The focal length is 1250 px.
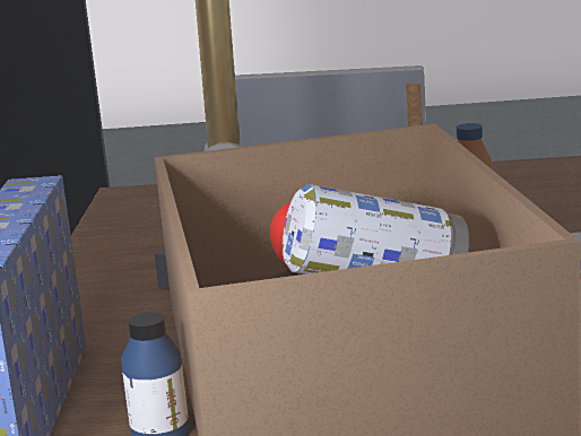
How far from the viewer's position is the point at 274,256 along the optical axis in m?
1.333

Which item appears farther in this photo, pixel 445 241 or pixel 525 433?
pixel 445 241

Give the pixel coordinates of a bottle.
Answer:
(154, 384)

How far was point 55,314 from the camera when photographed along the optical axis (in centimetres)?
113.6

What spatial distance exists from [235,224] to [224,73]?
0.793 ft

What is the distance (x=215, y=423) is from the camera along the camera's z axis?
0.945 m

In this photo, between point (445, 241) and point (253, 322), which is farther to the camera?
point (445, 241)

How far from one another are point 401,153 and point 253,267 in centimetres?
19.9

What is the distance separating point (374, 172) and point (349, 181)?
1.11 inches

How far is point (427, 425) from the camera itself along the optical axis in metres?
0.976

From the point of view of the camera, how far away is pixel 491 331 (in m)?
0.961

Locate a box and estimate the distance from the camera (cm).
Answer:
(7, 333), 96.7 cm

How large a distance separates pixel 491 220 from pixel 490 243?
24 millimetres

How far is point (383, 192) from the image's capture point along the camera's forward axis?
1332mm

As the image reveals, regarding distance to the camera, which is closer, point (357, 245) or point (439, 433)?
point (439, 433)

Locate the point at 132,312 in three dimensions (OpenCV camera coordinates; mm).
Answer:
(-170, 102, 1340)

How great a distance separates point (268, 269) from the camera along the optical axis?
1336mm

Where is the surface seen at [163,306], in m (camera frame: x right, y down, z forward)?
(-0.138, 0.096, 1.349)

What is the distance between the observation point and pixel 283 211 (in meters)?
1.166
